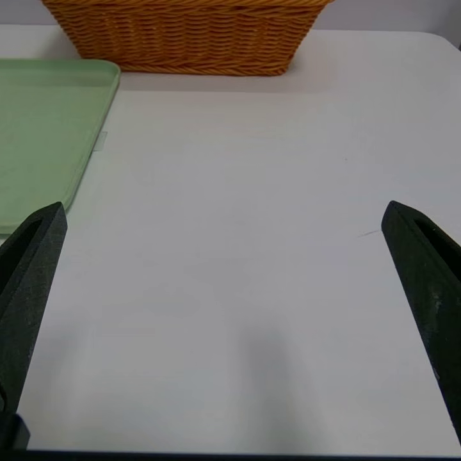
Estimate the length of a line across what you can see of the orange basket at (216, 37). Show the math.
Actual span: about 23.6 cm
Opposite edges: (69, 37), (303, 37)
Span in pixels = 303 - 69 = 234 px
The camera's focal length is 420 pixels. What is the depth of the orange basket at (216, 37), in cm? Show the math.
Depth = focal length * actual span / span in pixels = 420 * 23.6 / 234 = 42.4 cm
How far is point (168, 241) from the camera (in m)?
0.263
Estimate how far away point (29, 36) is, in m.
0.547
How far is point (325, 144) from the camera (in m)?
0.348
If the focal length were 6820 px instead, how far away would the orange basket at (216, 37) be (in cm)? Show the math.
Depth = focal length * actual span / span in pixels = 6820 * 23.6 / 234 = 687.8 cm
